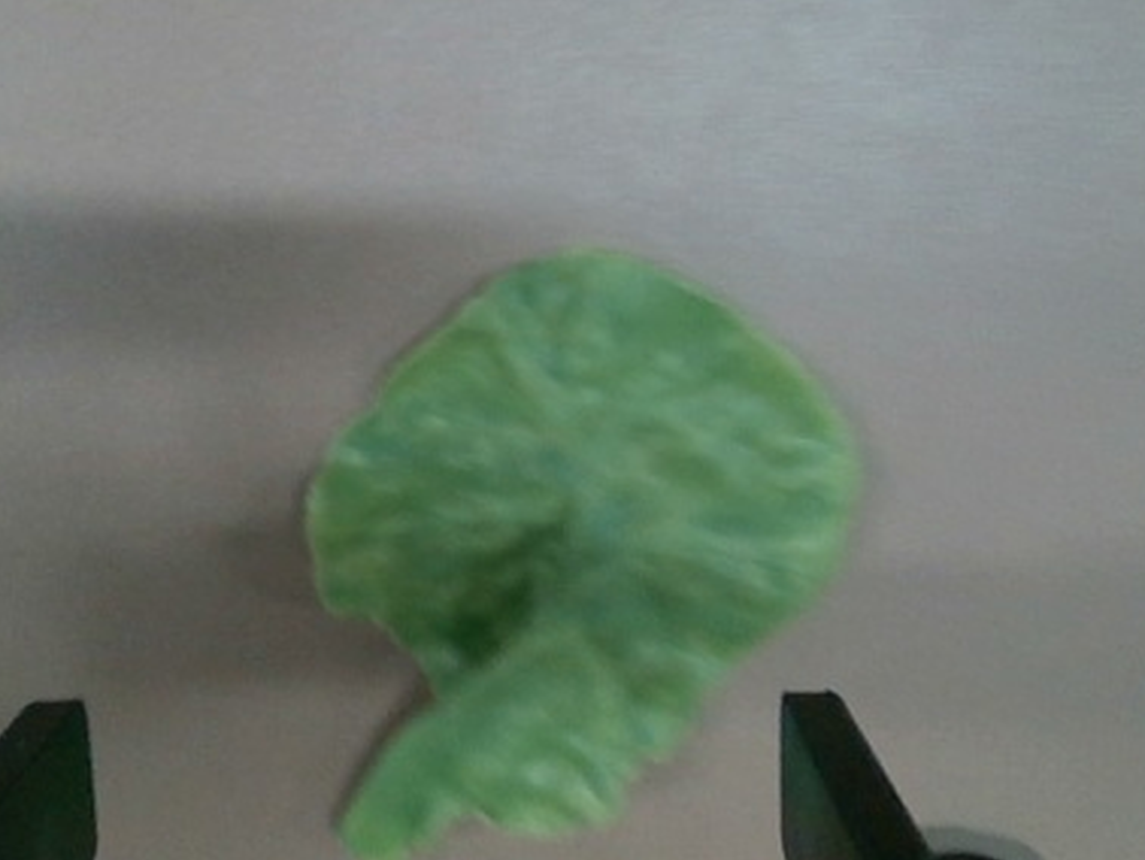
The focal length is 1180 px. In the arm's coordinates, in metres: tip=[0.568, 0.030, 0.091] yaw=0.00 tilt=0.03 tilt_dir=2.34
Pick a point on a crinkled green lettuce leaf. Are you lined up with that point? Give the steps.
Crinkled green lettuce leaf: at (592, 492)
Going straight down, the gripper lands at: (468, 529)
Offset right in the image ≈ 0.026 m
Offset up in the image ≈ 0.008 m
Image right, in the arm's axes = (cos(yaw), sin(yaw)) = (cos(0.00), sin(0.00)) = (1.000, 0.000)
Image up, in the arm's axes = (-sin(yaw), cos(yaw)) = (0.000, 1.000)
Move = offset right · image right + offset up · image up = 0.026 · (1.000, 0.000) + 0.008 · (0.000, 1.000) = (0.026, 0.008) m
Target = tip + move = (0.568, 0.030) + (0.026, 0.008) = (0.594, 0.038) m
Length of the move = √(0.026² + 0.008²) = 0.027 m
Lined up (within 0.02 m)? 0.027 ≥ 0.02, so no
